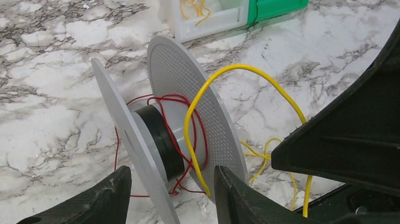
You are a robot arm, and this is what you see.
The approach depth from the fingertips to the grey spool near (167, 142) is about 0.067m.
